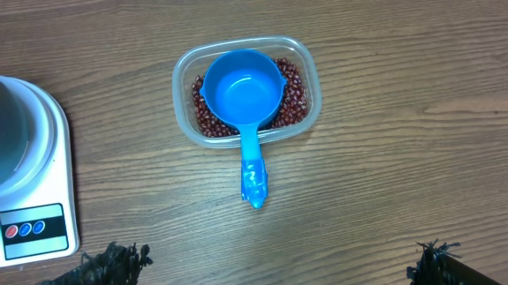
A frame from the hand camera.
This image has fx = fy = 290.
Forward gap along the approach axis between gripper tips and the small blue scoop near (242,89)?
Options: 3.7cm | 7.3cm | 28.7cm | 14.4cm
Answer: 28.7cm
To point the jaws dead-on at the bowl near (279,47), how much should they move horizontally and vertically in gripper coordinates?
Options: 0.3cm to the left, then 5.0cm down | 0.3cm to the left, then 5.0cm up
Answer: 0.3cm to the left, then 5.0cm up
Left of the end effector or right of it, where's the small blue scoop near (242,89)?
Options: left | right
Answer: left
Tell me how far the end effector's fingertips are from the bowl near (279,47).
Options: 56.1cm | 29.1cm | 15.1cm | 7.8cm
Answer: 29.1cm
